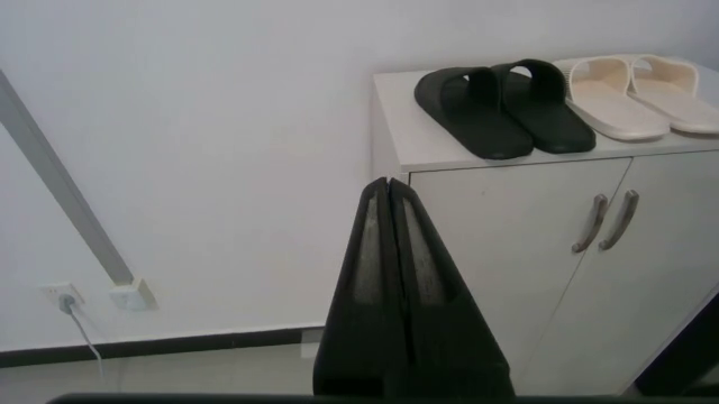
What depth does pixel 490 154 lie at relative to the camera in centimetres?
28.8

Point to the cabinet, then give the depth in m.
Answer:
(507, 235), 0.353 m

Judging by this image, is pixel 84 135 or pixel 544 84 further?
pixel 84 135

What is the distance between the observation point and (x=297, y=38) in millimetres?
444

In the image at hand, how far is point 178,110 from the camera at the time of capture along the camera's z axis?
483 millimetres

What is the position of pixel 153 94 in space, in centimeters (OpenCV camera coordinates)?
(-26.0, -14.2, 46.7)

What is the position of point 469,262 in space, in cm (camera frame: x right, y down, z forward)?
(11.5, 5.7, 37.1)

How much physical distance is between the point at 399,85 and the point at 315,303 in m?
0.491

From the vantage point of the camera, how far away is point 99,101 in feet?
1.532

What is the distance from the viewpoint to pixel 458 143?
0.311 meters

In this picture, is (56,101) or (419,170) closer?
(419,170)

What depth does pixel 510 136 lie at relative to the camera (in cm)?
30.5

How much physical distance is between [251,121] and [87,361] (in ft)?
2.306

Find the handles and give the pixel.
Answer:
[598,222]

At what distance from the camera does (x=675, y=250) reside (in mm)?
398

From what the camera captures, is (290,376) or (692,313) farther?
(290,376)

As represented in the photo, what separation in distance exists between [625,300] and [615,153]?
0.250 meters

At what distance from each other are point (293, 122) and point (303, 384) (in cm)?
54.9

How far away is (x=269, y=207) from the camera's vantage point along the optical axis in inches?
23.19
